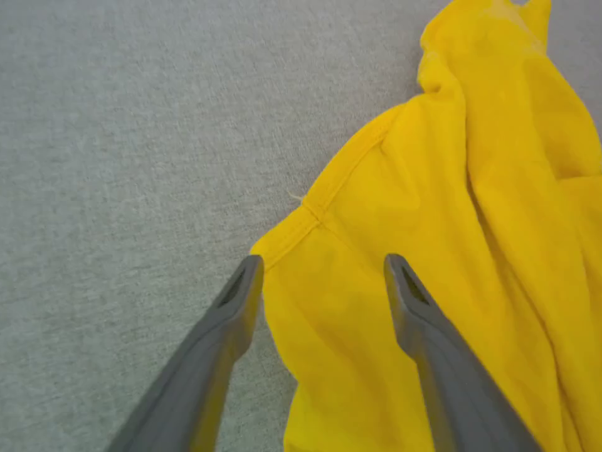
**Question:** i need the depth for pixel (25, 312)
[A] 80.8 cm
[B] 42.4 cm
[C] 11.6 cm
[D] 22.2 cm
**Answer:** C

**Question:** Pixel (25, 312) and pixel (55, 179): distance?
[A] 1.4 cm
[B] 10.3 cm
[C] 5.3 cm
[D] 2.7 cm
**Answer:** C

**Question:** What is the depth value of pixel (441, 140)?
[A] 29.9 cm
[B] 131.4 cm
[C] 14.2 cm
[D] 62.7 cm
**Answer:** C

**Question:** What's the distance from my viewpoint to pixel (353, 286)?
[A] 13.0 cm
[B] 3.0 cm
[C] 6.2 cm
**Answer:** A

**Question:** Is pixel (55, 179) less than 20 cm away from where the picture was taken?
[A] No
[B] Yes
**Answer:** B

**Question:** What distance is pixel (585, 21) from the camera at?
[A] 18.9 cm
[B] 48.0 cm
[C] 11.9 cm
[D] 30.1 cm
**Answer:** D

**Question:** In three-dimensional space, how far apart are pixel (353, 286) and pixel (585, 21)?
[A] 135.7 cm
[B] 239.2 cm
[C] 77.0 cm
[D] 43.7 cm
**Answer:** D

